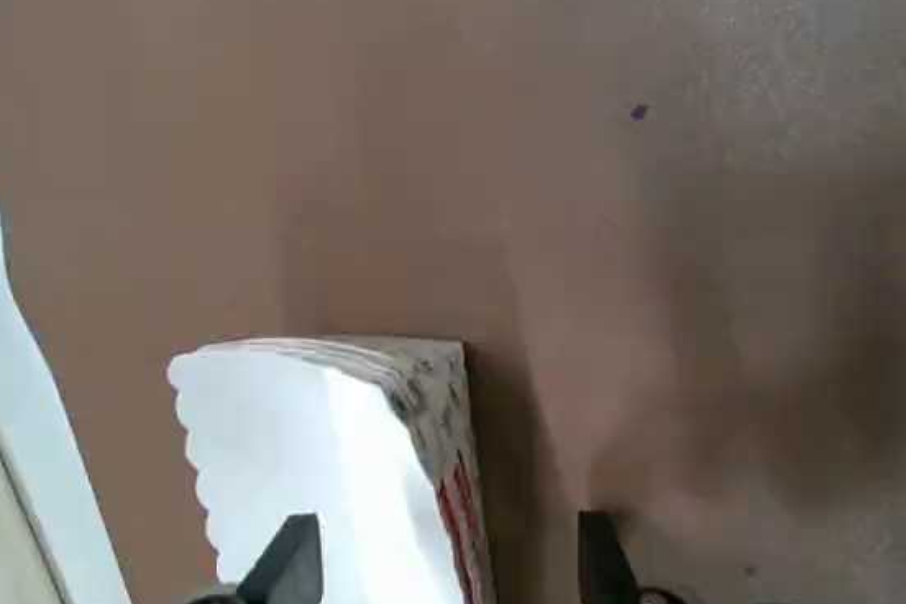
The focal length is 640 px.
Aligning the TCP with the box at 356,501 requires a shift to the left.
